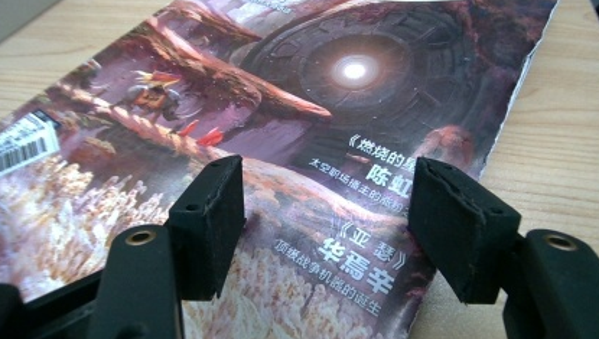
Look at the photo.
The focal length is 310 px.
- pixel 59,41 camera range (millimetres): 179
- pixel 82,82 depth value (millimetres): 149
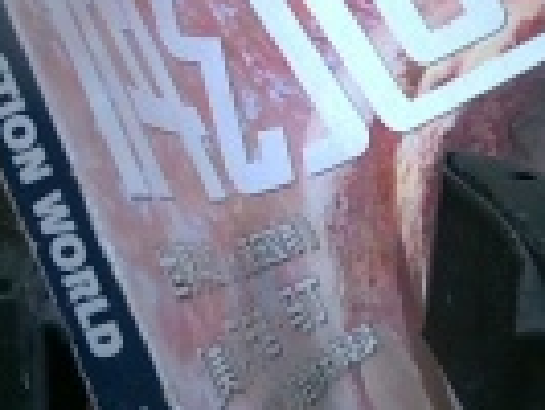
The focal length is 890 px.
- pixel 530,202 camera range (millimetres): 91
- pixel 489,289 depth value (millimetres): 90
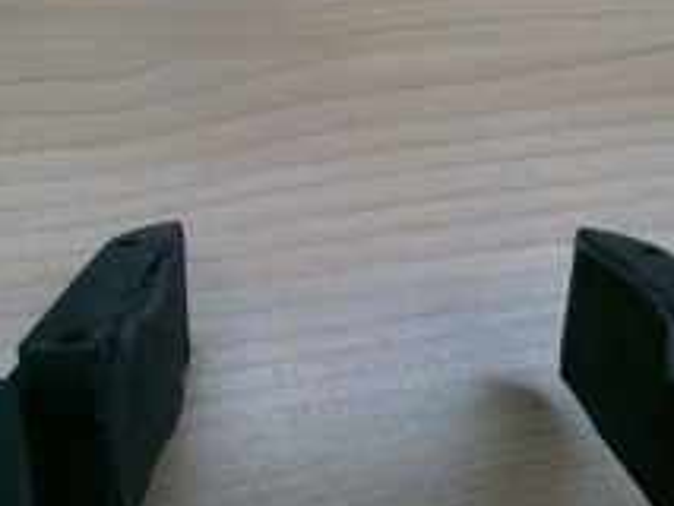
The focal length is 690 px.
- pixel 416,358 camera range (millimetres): 113
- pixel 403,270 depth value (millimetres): 122
